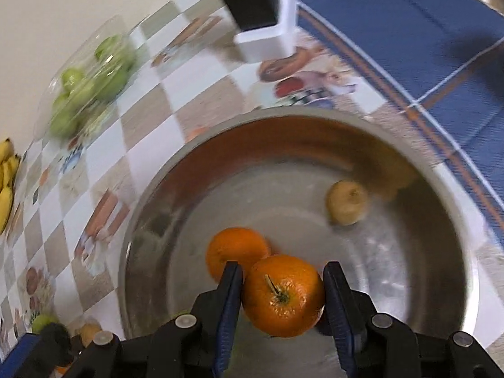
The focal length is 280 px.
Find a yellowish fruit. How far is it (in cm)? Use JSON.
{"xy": [347, 201], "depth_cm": 15.5}
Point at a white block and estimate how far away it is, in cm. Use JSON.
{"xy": [271, 43], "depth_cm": 21.3}
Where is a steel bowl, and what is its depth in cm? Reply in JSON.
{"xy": [430, 204], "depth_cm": 13.7}
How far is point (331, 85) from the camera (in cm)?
20.4
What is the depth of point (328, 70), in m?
0.209
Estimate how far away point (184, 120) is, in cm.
23.8
